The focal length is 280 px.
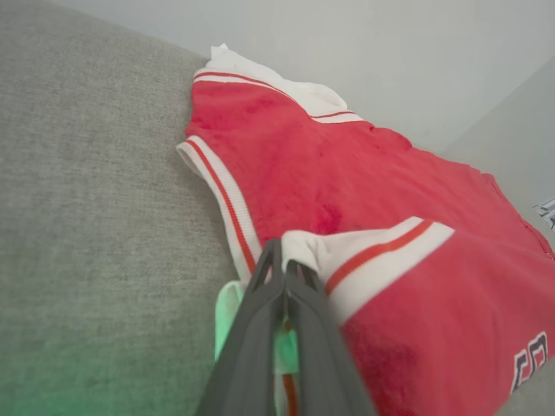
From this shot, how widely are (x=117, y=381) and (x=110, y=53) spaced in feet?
0.683

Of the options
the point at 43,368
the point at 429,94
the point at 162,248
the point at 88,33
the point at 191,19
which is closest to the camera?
the point at 43,368

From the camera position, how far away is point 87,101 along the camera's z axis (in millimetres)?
156

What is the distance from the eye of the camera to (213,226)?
13.8 centimetres

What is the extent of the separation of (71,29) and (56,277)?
196mm

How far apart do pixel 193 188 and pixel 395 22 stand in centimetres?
41.0

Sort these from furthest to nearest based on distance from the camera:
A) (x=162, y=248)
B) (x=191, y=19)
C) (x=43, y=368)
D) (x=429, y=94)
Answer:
(x=429, y=94) > (x=191, y=19) > (x=162, y=248) > (x=43, y=368)

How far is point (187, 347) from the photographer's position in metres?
0.102

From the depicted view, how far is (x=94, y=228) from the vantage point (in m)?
0.114

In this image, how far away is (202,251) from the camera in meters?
0.127

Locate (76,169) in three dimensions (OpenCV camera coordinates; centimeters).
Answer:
(-8.9, -1.7, 12.6)

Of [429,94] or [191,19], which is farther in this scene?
[429,94]

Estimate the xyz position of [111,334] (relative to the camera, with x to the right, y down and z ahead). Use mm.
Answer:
(-55, 42, 95)

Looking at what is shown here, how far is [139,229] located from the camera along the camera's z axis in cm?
12.1

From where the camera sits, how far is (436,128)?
22.52 inches

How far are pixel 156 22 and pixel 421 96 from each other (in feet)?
1.454

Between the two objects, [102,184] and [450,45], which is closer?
[102,184]

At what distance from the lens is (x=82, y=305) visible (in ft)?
0.316

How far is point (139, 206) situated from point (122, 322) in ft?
0.164

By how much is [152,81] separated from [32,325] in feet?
0.540

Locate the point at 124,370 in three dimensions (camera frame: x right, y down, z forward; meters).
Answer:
(-0.048, 0.051, 0.091)

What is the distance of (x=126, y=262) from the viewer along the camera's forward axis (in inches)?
4.37

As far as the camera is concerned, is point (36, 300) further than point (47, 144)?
No
